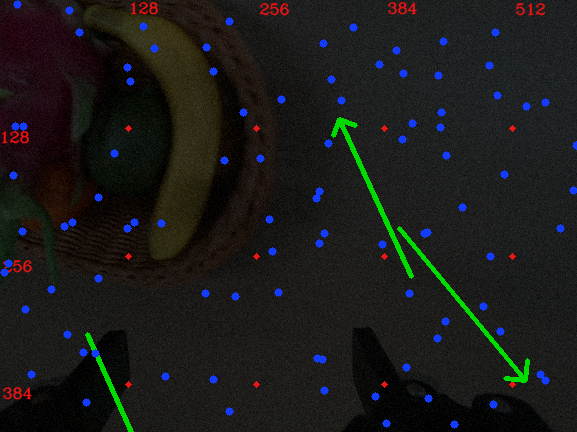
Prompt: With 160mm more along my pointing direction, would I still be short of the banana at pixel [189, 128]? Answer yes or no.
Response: no

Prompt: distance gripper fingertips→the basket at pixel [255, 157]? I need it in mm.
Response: 134

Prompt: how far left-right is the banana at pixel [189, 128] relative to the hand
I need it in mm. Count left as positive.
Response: 43

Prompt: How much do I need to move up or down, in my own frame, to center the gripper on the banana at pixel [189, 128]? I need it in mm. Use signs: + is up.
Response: 97

